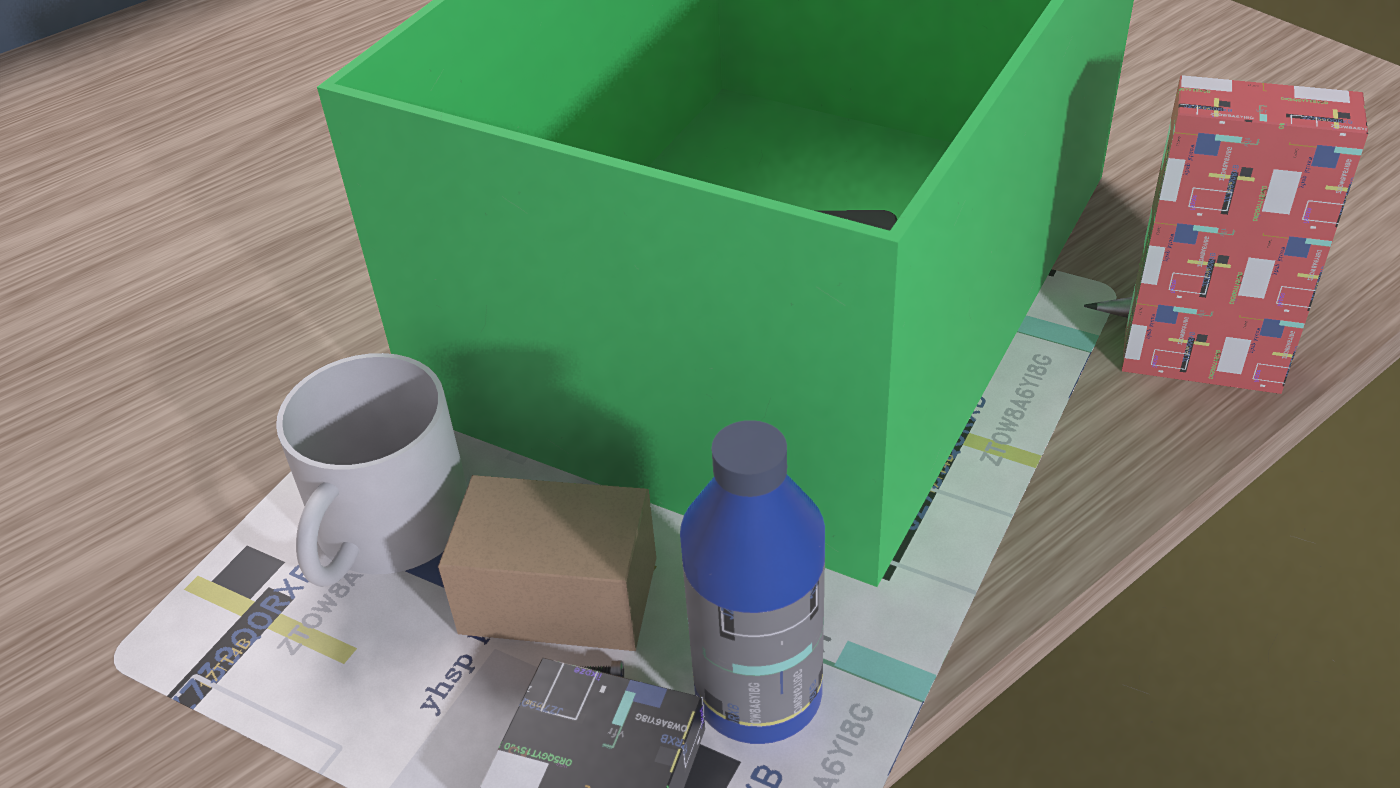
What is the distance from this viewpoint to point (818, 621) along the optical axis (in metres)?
0.60

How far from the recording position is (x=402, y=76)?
70.3 cm

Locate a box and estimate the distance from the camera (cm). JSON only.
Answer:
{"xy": [550, 562], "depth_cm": 64.8}

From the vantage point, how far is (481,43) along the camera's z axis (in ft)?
2.48

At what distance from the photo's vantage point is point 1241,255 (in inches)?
28.64

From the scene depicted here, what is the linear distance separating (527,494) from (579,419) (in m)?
0.06

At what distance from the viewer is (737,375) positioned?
644 mm

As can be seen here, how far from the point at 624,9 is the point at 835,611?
426mm

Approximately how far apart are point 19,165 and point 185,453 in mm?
379

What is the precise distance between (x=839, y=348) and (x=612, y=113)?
372 mm

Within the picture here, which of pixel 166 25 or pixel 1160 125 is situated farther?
pixel 166 25

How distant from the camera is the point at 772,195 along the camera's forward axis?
944mm

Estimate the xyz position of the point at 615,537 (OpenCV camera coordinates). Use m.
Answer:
(-0.041, 0.069, 0.657)

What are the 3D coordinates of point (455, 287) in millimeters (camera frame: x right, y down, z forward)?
(-127, -55, 706)

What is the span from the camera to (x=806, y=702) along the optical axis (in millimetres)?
626

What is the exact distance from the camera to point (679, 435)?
2.280 feet

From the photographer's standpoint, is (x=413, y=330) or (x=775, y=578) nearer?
(x=775, y=578)

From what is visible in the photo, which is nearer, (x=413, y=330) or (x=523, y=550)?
(x=523, y=550)
